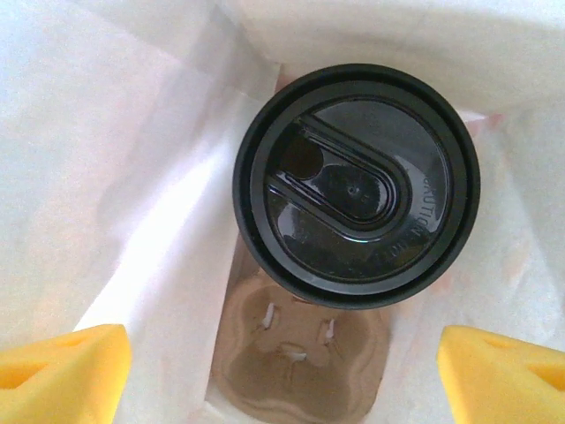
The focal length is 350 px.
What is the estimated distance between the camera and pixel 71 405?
0.07m

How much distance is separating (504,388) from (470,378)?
12 millimetres

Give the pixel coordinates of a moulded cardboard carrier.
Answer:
(296, 340)

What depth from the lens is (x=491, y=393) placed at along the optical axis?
0.07 metres

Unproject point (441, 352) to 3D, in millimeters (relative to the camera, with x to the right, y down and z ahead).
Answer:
(44, 38, 93)

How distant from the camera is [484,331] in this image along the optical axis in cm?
8.5

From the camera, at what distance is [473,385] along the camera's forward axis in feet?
0.26

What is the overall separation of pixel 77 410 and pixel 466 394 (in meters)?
0.09

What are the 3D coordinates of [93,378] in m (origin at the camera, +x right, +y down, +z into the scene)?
(-0.042, 0.037, 0.078)

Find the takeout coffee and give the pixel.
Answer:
(355,185)

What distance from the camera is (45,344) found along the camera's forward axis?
0.08 meters

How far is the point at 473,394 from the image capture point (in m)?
0.08

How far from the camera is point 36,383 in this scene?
0.06m

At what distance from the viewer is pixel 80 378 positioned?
73 millimetres
